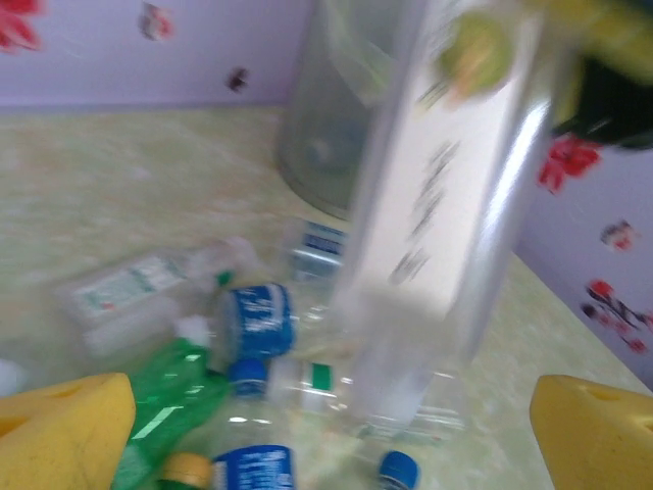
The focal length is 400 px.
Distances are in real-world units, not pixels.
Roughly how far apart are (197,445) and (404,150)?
257mm

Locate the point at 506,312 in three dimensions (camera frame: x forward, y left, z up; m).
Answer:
(0.520, -0.235, -0.089)

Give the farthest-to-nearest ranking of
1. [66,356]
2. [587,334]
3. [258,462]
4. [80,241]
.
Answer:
[587,334]
[80,241]
[66,356]
[258,462]

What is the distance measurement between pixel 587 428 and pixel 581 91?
0.480 ft

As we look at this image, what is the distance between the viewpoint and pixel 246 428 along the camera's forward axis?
305 mm

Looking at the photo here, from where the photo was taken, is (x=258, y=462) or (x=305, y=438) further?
(x=305, y=438)

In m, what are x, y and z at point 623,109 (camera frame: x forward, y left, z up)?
(0.163, -0.122, 0.056)

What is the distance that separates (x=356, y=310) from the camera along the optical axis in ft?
0.477

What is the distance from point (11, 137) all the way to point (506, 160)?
49.8 cm

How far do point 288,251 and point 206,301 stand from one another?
3.69 inches

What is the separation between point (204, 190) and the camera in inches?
18.60

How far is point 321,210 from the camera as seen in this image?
1.711ft

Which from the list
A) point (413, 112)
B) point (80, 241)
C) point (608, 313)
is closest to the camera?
point (413, 112)

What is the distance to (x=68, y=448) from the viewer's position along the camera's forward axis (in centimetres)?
7.0

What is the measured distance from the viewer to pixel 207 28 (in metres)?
0.536

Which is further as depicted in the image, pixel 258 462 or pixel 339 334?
pixel 339 334

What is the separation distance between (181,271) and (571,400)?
294mm

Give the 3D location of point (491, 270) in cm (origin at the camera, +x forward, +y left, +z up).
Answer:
(13.7, -5.7, -0.9)

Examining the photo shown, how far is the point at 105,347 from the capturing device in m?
0.283

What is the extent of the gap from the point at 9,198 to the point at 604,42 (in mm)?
459

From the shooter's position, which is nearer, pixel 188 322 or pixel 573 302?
pixel 188 322

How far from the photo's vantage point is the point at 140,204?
1.392ft

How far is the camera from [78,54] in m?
0.470
